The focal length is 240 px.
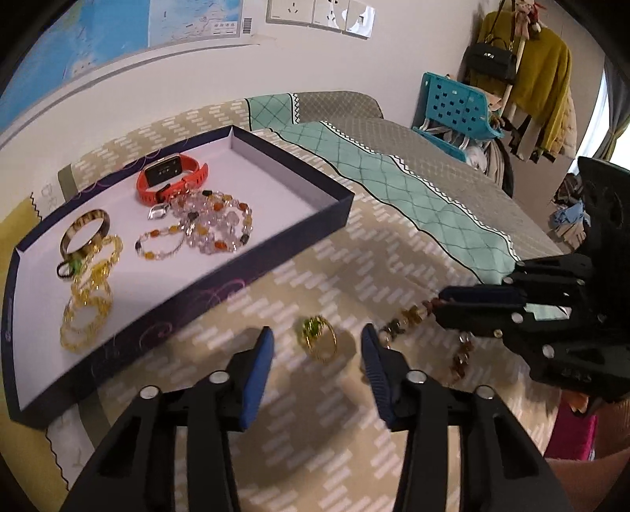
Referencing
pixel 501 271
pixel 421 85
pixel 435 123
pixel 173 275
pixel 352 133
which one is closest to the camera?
pixel 173 275

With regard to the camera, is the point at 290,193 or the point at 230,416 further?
the point at 290,193

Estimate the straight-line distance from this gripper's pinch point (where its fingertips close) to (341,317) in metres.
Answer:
0.02

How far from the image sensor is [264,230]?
0.17 meters

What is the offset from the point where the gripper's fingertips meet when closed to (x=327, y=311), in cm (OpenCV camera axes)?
(0.7, -1.1, 1.2)

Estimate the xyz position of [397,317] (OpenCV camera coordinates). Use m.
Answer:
(0.052, 0.028, 0.146)

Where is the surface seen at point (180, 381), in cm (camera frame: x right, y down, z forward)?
(-7.2, 5.8, 10.5)

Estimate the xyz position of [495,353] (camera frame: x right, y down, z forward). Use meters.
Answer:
(0.131, 0.058, 0.133)

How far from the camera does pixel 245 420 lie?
64mm

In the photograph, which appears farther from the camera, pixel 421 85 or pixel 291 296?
pixel 421 85

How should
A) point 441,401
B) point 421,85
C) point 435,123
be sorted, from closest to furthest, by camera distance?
point 441,401, point 421,85, point 435,123

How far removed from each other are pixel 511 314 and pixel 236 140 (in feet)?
0.98

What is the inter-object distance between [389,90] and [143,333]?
0.71m

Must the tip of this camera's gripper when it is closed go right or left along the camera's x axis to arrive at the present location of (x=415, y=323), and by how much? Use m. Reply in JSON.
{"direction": "right", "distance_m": 0.064}

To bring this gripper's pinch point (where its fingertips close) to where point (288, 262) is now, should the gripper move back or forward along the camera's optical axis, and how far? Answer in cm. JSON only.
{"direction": "forward", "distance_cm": 3.1}

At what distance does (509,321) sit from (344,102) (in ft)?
1.61

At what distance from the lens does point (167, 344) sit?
115mm

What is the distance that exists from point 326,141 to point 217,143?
14.2cm

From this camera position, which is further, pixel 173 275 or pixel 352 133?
pixel 352 133

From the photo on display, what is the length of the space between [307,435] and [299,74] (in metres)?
0.49

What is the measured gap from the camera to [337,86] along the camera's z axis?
0.39 metres

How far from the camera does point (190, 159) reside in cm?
19.8

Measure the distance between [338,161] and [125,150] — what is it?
0.893 feet

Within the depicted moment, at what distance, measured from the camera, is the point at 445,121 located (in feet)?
1.93

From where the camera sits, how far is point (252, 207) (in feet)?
0.62

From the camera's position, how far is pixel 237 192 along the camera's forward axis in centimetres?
20.0

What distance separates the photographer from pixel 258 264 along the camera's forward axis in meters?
0.14
